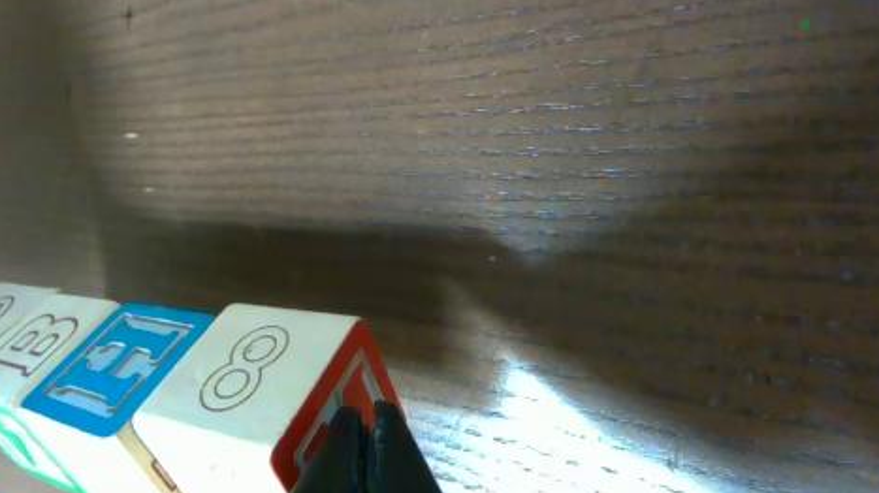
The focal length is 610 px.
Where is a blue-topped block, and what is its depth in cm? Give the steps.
Location: (87, 396)
Edges: (64, 422), (177, 309)
Size in the image = sqrt((177 - 64)**2 + (422 - 309)**2) = 160 px
Physical size ~ 2.8 cm
Distance = focal length * physical size / size in the image = 610 * 2.8 / 160 = 10.7 cm
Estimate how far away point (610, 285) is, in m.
0.10
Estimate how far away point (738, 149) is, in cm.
9.2
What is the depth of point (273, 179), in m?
0.15
